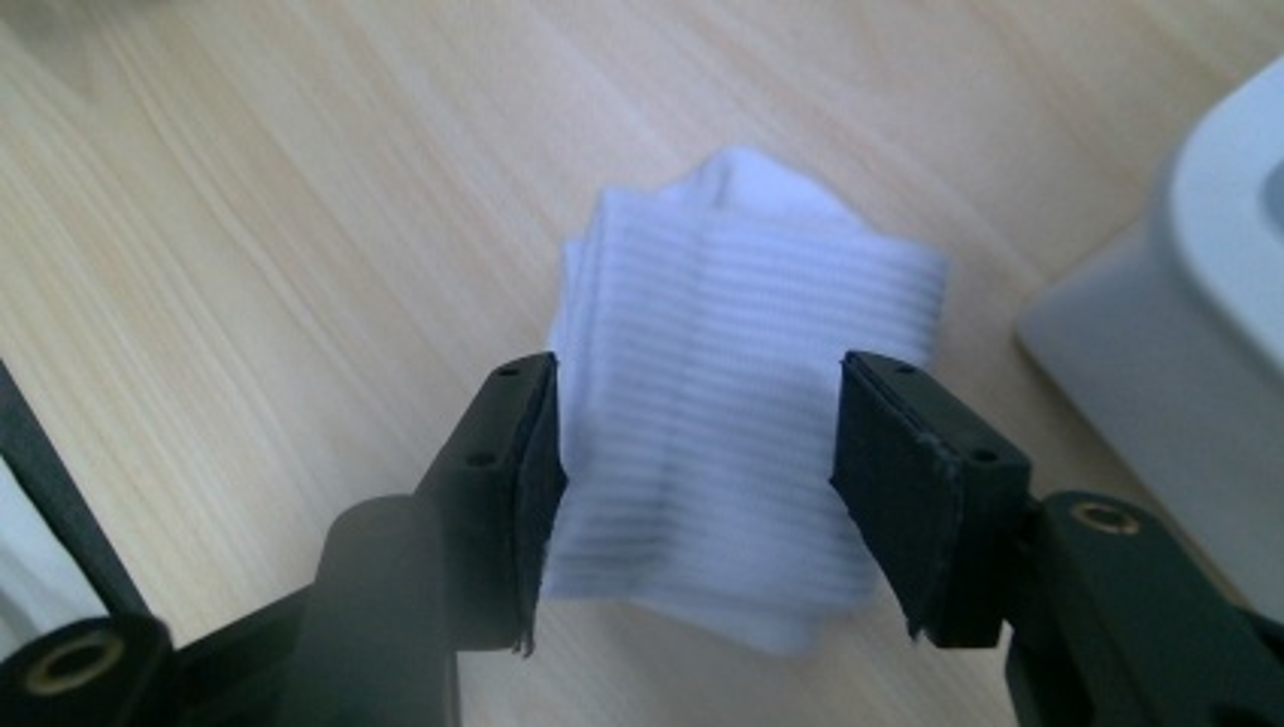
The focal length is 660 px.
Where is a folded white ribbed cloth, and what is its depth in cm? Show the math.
Position in the image: (734, 322)
Edge pixels: (670, 615), (781, 165)
Span in pixels = sqrt((781 - 670)^2 + (615 - 165)^2) = 463 px
True span ≈ 11.1 cm
Depth = focal length * true span / span in pixels = 660 * 11.1 / 463 = 15.8 cm
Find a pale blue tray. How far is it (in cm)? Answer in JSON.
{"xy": [1212, 289], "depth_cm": 7.2}
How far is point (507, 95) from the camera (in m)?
0.181
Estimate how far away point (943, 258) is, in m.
0.146
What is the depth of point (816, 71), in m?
0.166
